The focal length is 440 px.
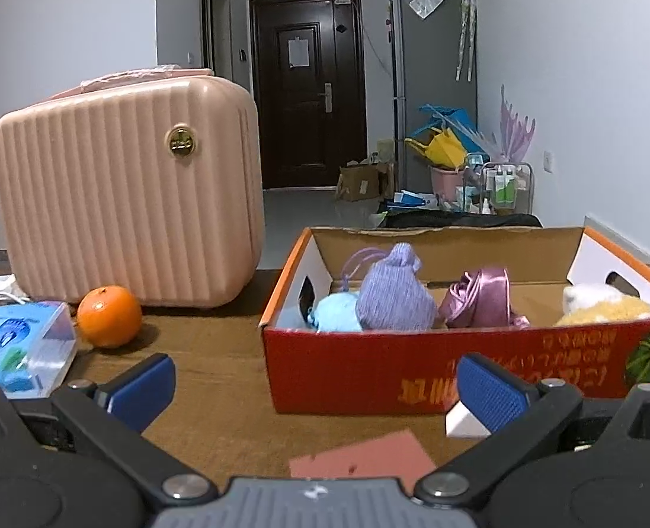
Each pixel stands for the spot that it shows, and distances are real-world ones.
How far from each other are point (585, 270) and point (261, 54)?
4.55 meters

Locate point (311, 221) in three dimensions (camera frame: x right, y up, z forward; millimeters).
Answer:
(-110, 339, 3578)

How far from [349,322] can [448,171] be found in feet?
7.58

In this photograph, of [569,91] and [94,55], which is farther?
[94,55]

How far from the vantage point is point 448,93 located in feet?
8.93

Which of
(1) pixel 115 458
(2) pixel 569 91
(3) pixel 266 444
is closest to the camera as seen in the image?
(1) pixel 115 458

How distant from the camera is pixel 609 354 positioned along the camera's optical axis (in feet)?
0.85

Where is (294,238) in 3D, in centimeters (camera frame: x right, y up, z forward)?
(-22.1, 18.3, 318.8)

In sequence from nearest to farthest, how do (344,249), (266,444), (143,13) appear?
(266,444)
(344,249)
(143,13)

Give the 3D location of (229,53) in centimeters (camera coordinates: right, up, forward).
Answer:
(-87.1, 192.6, 367.3)

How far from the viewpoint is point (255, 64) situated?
14.220ft

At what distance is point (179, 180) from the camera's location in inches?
15.37

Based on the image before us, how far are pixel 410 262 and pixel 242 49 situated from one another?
4337 mm

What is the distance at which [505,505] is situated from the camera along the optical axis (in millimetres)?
53

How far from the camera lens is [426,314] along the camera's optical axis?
1.006 feet

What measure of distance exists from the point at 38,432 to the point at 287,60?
4757mm

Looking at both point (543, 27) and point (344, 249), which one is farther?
point (543, 27)

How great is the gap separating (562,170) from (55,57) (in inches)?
117.94

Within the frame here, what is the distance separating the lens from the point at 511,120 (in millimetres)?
2085

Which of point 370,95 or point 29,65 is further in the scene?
point 370,95

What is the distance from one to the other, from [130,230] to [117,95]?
134 mm

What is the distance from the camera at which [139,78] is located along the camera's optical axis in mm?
436

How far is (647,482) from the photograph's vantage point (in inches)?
1.98
